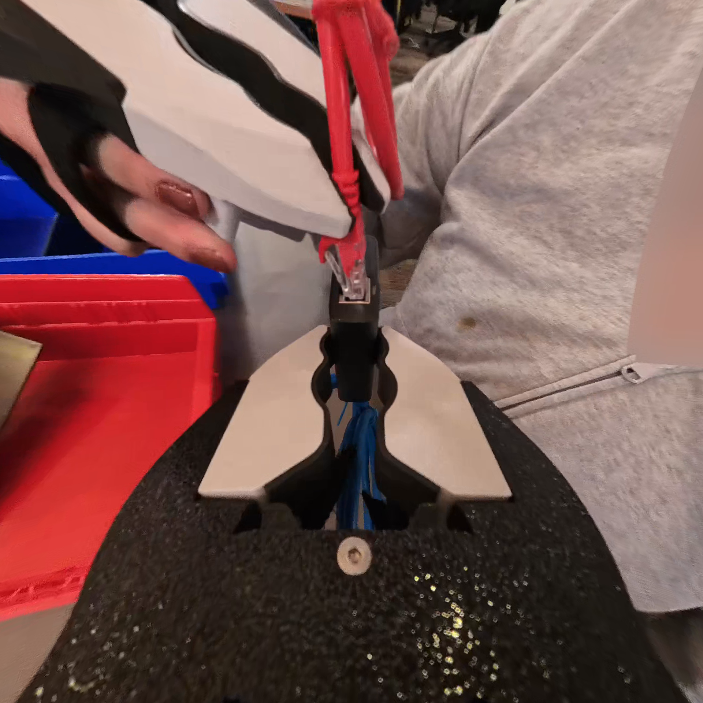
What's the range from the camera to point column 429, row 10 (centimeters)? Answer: 360.7 cm
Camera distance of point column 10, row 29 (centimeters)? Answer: 6.0 cm
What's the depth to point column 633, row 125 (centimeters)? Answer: 16.0 cm
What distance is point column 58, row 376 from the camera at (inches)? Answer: 11.3 in
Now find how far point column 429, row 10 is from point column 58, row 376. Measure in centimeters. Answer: 549.6 cm
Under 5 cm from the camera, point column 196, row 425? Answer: no
